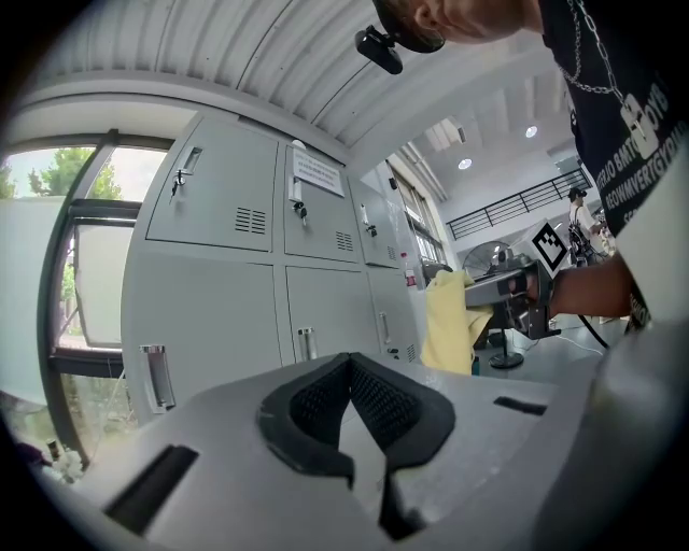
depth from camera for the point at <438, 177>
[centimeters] 493.0
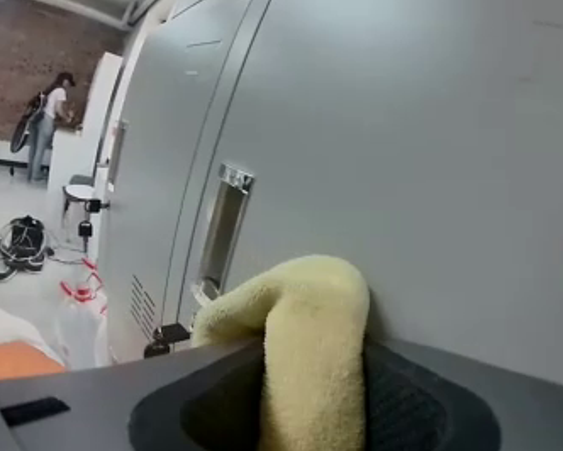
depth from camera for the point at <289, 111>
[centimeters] 13.6
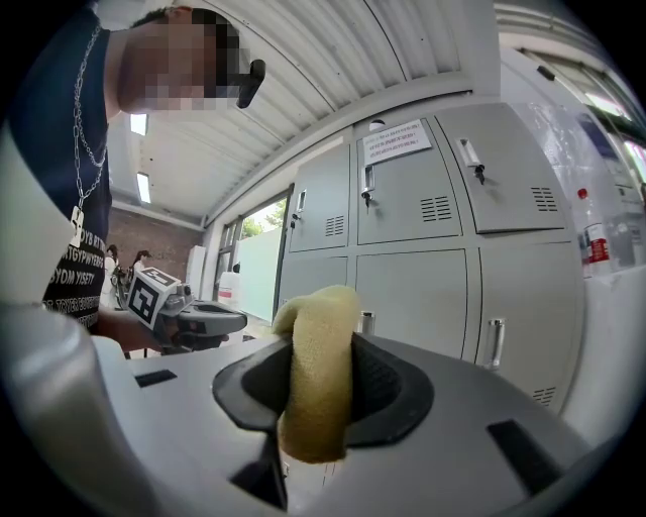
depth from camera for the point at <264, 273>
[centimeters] 210.4
